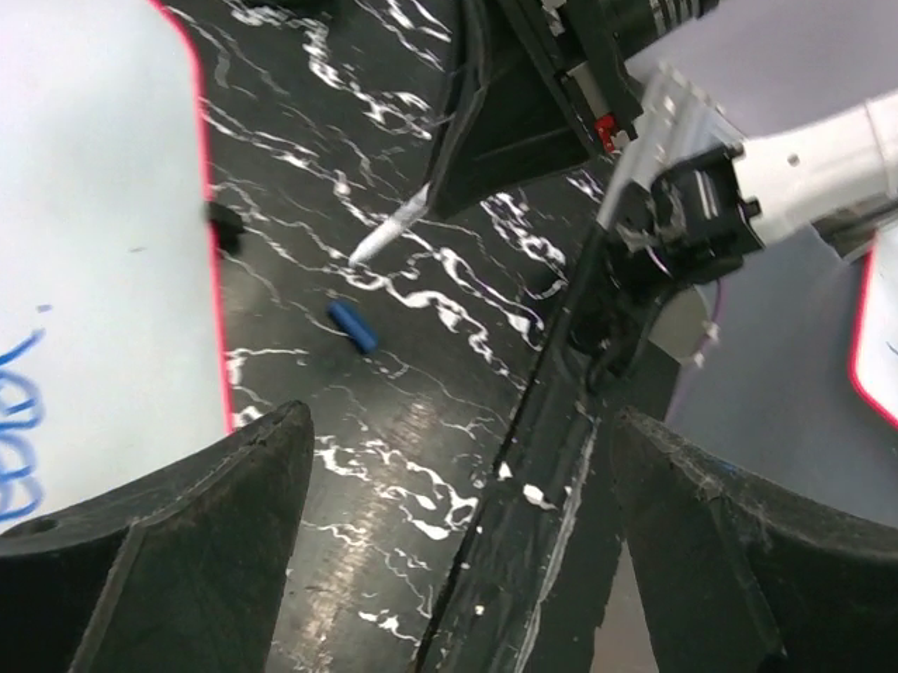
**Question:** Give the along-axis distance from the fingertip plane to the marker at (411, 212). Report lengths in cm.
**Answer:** Approx. 15.6 cm.

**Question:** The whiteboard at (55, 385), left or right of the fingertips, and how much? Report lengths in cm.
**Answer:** Left: 16.2 cm.

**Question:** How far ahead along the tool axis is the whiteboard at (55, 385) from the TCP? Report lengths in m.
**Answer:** Approx. 0.057 m.

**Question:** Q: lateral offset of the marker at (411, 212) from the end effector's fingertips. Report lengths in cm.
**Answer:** Left: 2.6 cm.

